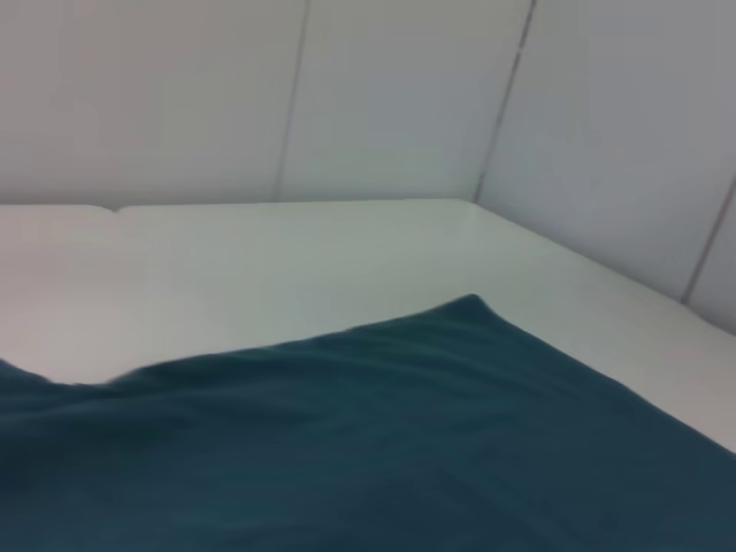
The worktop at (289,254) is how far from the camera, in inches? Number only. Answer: 29.4
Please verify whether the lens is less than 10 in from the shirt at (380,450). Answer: no
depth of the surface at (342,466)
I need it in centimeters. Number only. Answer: 43.3
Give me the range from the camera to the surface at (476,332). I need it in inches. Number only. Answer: 26.0
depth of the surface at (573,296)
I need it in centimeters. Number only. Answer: 83.2
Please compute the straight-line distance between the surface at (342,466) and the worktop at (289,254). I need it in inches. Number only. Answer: 13.8
